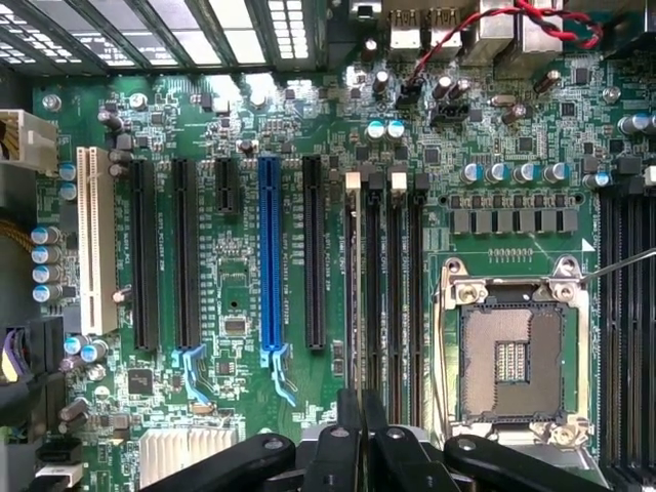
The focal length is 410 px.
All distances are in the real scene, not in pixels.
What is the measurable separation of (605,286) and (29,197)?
0.938 feet

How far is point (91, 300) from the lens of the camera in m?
0.183

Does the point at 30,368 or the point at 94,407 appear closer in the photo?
the point at 30,368

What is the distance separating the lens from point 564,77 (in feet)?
0.639

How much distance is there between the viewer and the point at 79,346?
0.191 meters

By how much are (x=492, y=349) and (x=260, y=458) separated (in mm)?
144

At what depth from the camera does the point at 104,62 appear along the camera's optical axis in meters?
0.184

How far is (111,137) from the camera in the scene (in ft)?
0.637

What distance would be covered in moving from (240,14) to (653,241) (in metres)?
0.213

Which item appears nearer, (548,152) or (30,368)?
(30,368)

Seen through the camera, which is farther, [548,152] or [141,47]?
[548,152]

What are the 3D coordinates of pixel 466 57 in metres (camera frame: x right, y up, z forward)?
(0.065, 0.090, 0.186)

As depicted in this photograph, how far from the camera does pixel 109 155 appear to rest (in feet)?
0.608

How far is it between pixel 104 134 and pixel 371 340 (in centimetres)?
16.4

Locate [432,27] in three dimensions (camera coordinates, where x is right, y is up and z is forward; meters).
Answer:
(0.047, 0.100, 0.179)

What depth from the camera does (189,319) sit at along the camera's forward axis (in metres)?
0.189

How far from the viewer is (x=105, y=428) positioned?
0.199 metres

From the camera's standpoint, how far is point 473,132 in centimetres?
19.5

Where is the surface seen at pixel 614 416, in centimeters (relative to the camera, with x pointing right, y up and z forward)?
(14.2, -8.2, 19.7)

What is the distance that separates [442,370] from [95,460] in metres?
0.176

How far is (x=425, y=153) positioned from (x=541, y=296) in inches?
3.55
